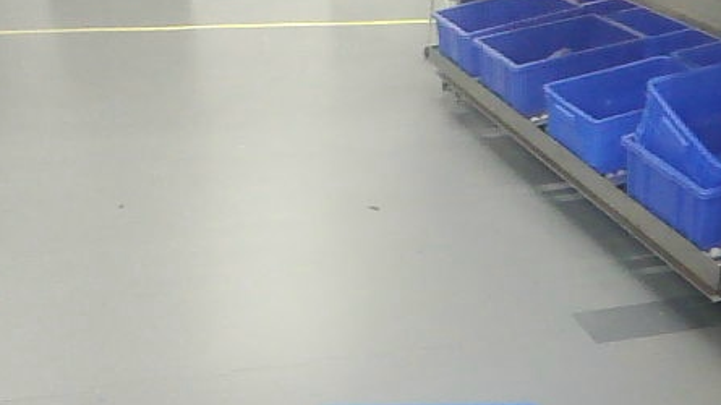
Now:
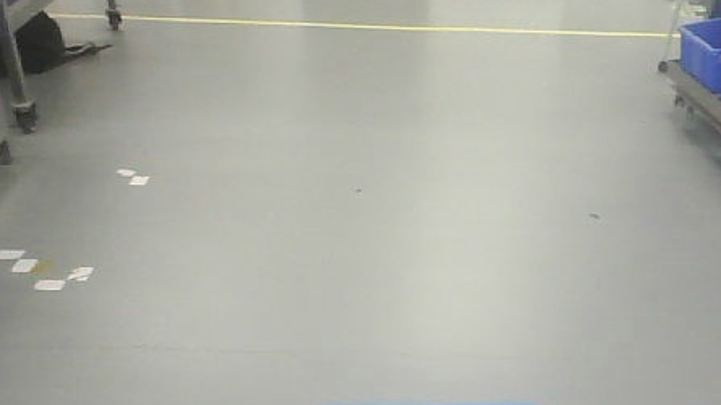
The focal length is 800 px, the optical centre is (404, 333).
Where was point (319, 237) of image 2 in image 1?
[86, 261]
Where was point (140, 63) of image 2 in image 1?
out of view
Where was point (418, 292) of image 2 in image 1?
[201, 307]
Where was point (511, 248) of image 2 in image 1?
[294, 249]
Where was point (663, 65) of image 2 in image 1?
[427, 51]
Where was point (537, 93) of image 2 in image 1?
[308, 87]
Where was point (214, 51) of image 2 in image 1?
out of view
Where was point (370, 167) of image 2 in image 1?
[137, 179]
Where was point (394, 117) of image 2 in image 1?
[160, 123]
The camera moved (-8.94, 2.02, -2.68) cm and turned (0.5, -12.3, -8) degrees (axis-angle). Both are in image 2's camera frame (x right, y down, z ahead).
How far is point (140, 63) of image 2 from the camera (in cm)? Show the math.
In image 1: out of view, so can't triangulate
Depth ~ 333.8 cm
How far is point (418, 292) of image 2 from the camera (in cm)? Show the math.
In image 1: (201, 307)
Lens distortion: small
Without the rotation = (201, 307) rotated by (-0.5, 12.3, 8) degrees = (381, 299)
Disparity in x = 381 - 418 = -37 px
Pixels from centre = 381 - 404 = -23 px
Depth = (focal length * move right - pixels from centre * move ahead) / disparity = (800 * (-8.94) - (-23) * (-2.68)) / (-37) = (-7152 - 61.64) / (-37) = -7213.64 / (-37) = 195.0 cm
